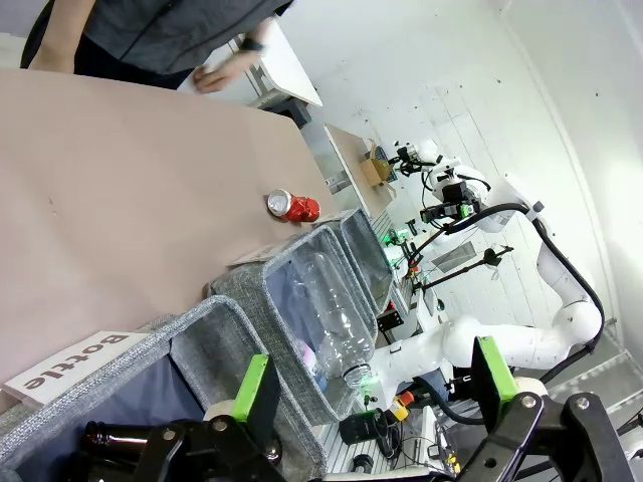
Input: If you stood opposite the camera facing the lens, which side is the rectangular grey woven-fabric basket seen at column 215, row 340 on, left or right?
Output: right
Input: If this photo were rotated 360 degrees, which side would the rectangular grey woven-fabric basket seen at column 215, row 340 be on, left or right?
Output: left
